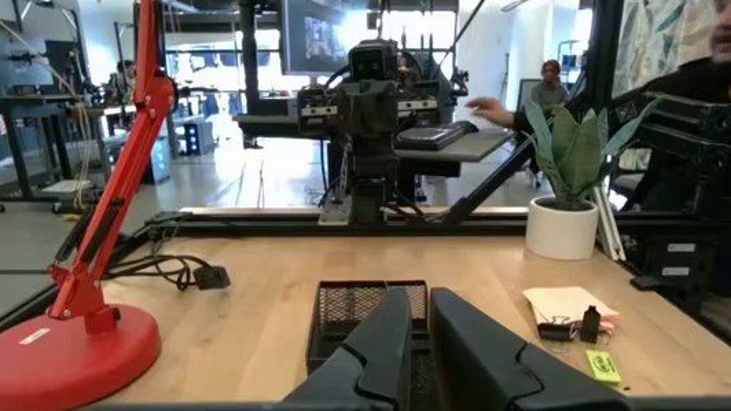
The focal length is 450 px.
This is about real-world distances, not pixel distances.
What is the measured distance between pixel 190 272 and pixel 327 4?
111.6 cm

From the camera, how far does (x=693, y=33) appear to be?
9.181ft

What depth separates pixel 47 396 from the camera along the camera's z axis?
33.8 centimetres

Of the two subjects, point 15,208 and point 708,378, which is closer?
point 708,378

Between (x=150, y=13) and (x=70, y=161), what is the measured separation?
4519 mm

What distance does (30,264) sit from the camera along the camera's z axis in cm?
271.2

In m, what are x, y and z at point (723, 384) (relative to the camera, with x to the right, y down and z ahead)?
(0.306, 0.153, 0.365)

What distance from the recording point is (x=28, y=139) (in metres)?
4.14

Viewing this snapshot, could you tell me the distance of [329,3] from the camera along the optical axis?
1426 millimetres

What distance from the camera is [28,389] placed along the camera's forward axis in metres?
0.34

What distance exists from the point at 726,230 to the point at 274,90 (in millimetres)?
1209

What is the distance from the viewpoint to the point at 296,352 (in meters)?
0.42

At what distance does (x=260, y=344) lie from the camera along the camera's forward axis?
17.11 inches

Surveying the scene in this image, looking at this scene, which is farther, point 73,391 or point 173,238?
point 173,238

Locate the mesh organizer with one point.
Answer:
[348,307]

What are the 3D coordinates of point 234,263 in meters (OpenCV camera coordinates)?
(-0.187, 0.083, 0.633)

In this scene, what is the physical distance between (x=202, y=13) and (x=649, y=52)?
151.59 inches

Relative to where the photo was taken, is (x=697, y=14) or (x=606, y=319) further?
(x=697, y=14)
